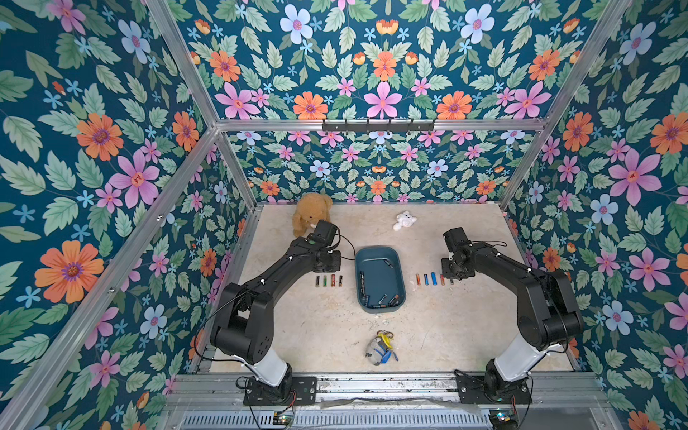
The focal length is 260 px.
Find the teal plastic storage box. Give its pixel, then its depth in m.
(380, 280), 0.975 m
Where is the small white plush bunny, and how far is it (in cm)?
(404, 219), 111.9 cm
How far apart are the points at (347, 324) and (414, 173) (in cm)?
67.6
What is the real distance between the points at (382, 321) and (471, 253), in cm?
38.9
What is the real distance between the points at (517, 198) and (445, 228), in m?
0.354
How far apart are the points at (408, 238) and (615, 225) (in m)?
0.636
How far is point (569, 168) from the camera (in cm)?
87.6
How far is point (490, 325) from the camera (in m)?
0.878
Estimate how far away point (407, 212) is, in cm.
115.6
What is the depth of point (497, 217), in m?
1.191
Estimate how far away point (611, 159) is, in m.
0.729
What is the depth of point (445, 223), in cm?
116.0
